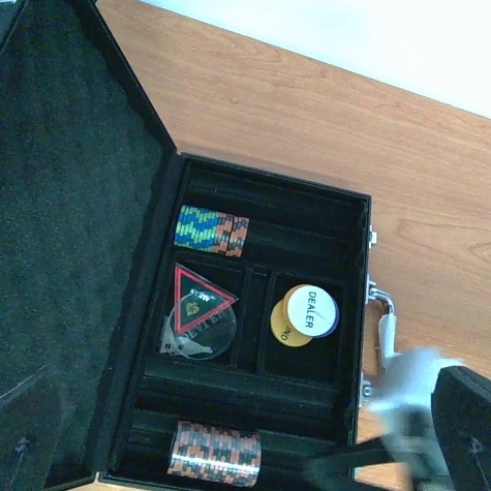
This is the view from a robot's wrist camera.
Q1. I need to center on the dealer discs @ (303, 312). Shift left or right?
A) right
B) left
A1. A

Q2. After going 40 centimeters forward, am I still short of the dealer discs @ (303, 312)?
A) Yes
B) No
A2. B

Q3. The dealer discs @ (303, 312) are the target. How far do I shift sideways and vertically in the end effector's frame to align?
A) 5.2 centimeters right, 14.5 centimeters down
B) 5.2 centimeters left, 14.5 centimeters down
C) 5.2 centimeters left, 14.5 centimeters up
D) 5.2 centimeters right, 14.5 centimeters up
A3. A

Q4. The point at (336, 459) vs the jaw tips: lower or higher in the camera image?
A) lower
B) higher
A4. A

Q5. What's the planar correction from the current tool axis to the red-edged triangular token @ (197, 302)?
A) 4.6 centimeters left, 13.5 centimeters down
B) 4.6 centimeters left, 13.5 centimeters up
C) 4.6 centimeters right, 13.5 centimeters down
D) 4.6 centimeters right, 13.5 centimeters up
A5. A

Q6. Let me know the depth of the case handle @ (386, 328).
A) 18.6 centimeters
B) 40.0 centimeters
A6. B

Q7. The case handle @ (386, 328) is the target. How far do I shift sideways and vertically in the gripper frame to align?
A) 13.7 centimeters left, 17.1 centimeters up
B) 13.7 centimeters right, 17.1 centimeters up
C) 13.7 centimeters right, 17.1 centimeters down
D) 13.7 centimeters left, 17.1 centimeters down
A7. C

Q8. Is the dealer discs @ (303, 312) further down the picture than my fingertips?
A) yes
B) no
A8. B

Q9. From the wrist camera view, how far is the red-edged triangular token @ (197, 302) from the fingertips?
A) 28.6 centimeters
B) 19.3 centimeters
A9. A

